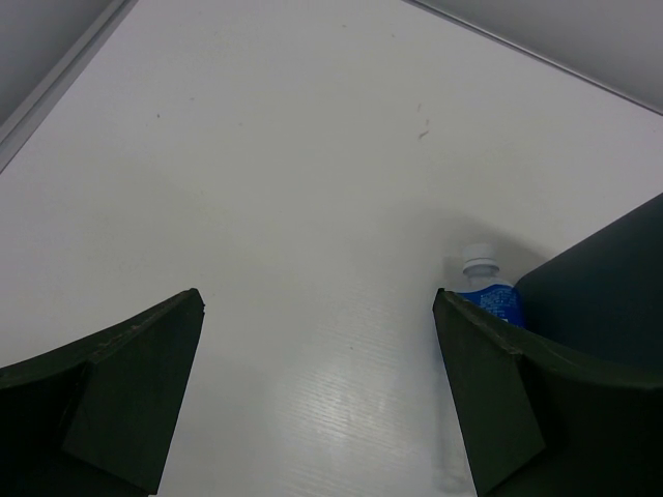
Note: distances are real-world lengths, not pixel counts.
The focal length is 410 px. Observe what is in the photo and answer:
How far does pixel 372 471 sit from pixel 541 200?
1.136 ft

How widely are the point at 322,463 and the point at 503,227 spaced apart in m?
0.299

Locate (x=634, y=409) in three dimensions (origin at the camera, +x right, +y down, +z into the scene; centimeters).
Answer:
(3.8, 2.0, 5.1)

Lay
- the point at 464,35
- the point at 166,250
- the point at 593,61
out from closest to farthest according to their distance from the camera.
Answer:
1. the point at 166,250
2. the point at 464,35
3. the point at 593,61

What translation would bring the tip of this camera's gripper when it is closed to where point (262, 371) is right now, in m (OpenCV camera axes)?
(-0.052, 0.080, 0.177)

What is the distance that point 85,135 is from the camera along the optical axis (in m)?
0.368

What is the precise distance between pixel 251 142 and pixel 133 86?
0.421 feet

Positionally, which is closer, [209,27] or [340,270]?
[340,270]

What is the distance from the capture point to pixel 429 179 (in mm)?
440

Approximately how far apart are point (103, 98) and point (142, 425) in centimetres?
38.1

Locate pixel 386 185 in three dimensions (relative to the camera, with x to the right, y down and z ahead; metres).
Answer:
(0.054, -0.066, 0.424)

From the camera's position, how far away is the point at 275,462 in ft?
0.998

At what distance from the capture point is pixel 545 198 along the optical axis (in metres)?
0.470

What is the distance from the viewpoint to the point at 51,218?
33.3 centimetres

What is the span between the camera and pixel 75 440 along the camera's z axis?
7.8cm

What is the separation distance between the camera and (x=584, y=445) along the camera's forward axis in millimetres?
62

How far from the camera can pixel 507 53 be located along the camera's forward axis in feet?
1.827

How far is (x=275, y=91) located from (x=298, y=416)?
1.071 feet

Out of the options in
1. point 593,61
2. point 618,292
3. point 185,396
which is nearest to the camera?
point 618,292

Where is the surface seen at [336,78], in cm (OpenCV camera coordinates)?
(0.1, -19.6, 46.4)

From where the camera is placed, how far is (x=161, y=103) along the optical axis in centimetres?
39.8

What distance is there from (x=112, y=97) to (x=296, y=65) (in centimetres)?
19.5

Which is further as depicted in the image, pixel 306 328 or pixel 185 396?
pixel 306 328

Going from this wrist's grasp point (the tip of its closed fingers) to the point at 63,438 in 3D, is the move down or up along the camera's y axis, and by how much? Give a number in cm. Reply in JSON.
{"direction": "down", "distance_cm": 1.7}

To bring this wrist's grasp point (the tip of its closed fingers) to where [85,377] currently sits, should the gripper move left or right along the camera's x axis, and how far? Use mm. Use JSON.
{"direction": "left", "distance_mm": 44}

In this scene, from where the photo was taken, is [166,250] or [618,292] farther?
[166,250]

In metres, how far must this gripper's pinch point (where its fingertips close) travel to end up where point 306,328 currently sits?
0.206
